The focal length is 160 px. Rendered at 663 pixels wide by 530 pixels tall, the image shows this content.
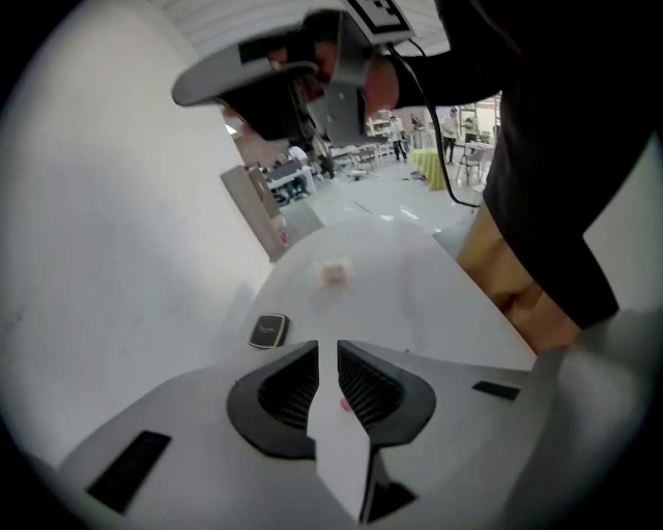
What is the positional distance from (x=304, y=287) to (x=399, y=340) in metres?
0.213

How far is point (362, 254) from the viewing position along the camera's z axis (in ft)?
1.186

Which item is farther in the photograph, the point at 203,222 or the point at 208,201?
the point at 208,201

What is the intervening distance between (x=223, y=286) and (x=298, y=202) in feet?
4.902

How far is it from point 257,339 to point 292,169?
11.892 ft

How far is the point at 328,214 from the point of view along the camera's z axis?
8.879ft

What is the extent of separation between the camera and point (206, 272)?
0.372 meters

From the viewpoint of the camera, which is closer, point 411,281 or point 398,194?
point 411,281

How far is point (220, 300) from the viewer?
382 millimetres

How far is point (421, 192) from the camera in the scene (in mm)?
2348

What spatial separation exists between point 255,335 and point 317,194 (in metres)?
3.919

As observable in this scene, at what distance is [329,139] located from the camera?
127 millimetres

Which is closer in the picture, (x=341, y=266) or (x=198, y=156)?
(x=341, y=266)

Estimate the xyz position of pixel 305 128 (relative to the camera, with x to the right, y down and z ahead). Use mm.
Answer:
(-23, -140, 128)

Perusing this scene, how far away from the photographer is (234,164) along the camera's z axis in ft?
3.248

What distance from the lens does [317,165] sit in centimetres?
434.5

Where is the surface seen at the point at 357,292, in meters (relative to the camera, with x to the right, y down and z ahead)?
(0.057, 0.050, 0.288)
